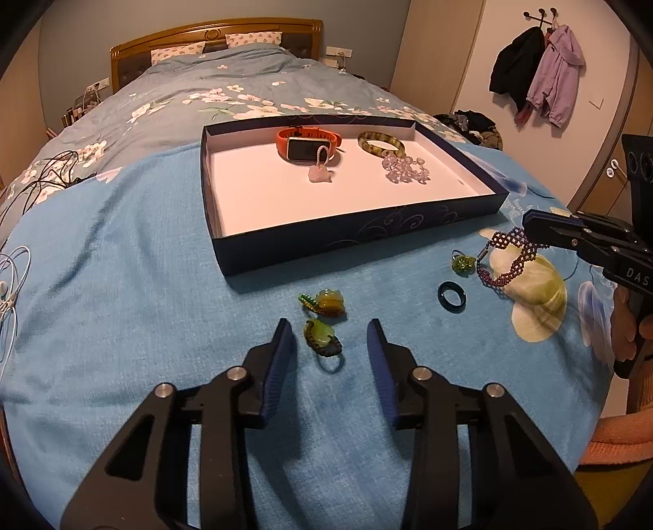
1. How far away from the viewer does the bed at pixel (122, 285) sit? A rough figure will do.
About 12 centimetres.
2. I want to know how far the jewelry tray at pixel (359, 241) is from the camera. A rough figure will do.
Roughly 17 centimetres.
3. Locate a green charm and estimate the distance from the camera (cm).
(322, 336), 12 centimetres
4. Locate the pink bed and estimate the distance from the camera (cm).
I can't tell, because I don't see any pink bed.
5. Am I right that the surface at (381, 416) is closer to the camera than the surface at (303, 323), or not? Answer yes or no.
Yes
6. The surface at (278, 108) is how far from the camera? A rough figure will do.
52 centimetres or so.
